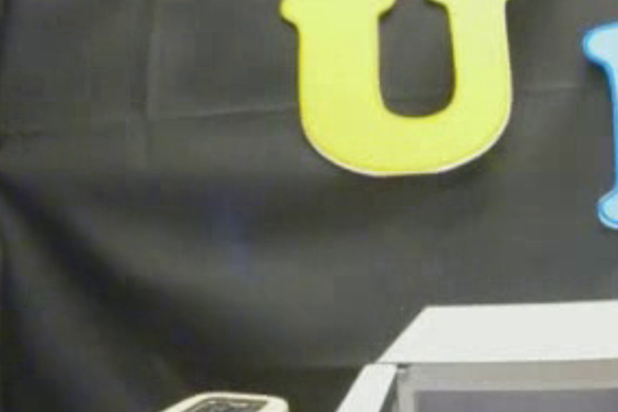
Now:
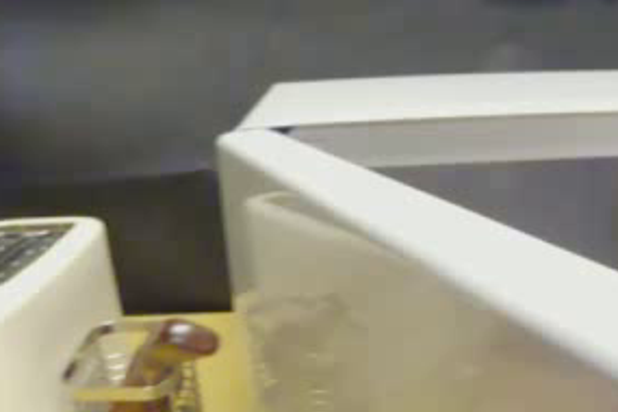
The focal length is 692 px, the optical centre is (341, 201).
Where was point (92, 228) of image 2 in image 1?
[280, 406]
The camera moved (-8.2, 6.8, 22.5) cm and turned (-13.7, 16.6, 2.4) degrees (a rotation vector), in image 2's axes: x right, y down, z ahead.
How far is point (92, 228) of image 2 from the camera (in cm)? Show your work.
In image 1: (280, 406)
Lens distortion: too large to triangulate
Depth ≈ 59.8 cm
